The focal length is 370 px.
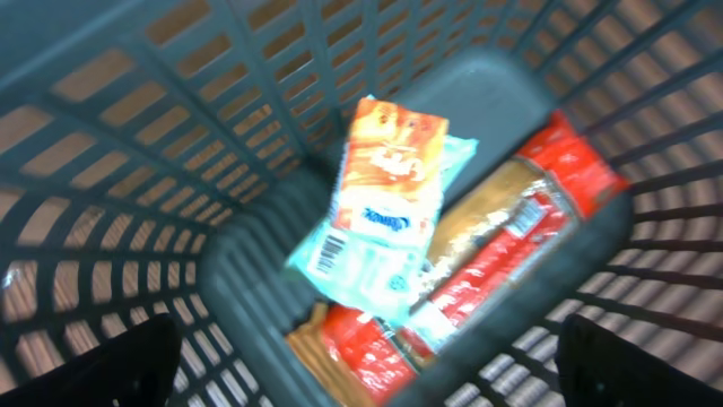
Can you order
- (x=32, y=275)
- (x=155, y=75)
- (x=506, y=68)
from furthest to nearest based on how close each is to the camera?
(x=506, y=68) > (x=32, y=275) > (x=155, y=75)

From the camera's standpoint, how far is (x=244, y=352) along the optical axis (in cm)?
30.6

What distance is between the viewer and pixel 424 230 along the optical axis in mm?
201

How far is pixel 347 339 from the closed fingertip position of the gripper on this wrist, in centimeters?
20.7

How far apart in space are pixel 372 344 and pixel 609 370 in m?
0.23

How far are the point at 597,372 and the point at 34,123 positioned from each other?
186 mm

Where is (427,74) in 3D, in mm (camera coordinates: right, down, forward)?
(59, -119, 334)

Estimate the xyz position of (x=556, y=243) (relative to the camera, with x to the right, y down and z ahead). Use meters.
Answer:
(0.158, 0.032, 0.299)

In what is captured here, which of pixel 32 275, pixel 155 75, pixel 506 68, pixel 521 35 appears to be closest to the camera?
pixel 155 75

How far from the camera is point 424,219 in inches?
7.93

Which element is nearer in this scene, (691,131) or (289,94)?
(289,94)

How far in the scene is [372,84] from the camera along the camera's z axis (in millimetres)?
284

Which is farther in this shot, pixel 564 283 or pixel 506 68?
pixel 506 68

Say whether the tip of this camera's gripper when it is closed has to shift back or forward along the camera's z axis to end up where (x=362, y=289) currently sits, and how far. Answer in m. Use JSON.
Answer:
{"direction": "forward", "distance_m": 0.113}

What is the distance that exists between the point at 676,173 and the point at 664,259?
2.70 inches

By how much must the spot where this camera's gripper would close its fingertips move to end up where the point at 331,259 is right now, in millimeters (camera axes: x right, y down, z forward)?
(-16, -3, 110)

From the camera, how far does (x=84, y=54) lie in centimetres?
12.1

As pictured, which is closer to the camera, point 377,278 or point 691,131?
point 377,278

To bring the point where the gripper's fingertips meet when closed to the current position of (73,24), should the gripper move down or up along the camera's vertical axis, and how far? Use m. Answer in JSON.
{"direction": "up", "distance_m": 0.089}

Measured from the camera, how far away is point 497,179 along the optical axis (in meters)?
0.31

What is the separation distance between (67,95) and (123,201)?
86 millimetres

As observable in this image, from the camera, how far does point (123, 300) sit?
223mm

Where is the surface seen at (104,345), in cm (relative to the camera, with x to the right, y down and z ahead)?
(-5.2, 2.8, 7.2)

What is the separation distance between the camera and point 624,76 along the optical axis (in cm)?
26.7

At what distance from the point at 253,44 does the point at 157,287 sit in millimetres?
187

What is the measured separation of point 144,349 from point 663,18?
0.31 metres

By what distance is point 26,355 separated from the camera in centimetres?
16.0
